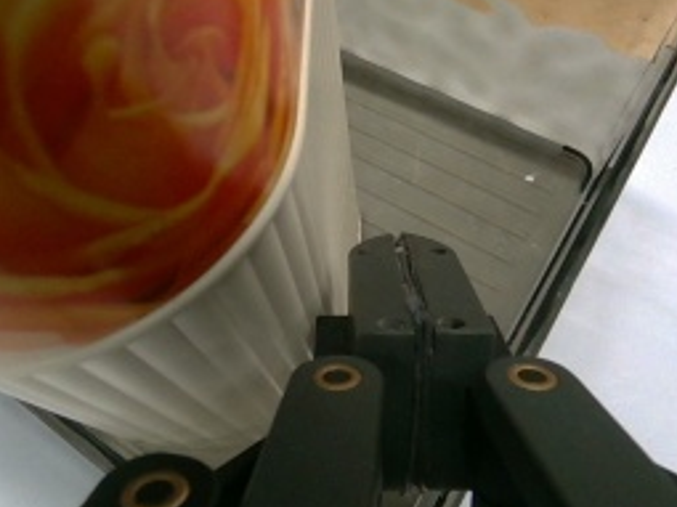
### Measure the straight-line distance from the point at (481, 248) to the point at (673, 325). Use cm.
5.9 centimeters

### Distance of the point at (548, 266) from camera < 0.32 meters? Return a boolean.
True

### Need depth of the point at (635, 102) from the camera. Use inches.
6.5 inches

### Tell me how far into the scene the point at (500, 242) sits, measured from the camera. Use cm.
18.2 centimeters

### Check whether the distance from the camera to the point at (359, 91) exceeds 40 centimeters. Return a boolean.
False

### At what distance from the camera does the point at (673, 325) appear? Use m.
0.166 meters

